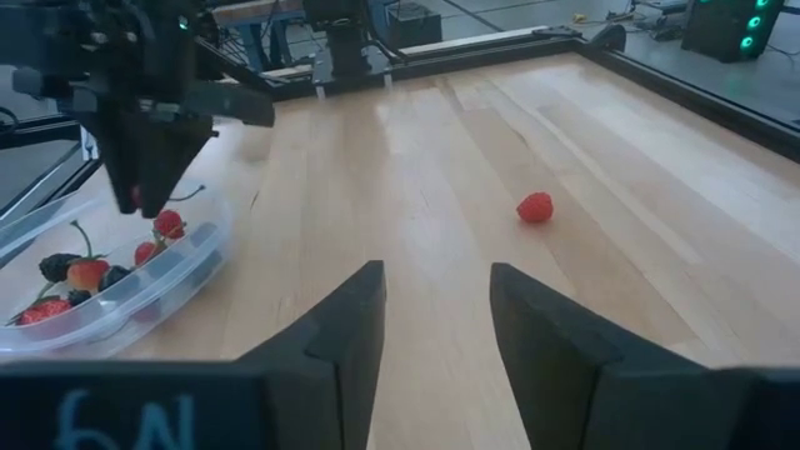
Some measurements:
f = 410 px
Centering the tool tip on the container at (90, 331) calls for a sideways translation of 0.197m left.
Centering the tool tip on the dark bumpy berry at (54, 266) calls for a sideways translation of 0.287m left.
Viewed through the wrist-mounted camera, the container is displaced vertically from the gripper's boresight by 0.089m down.
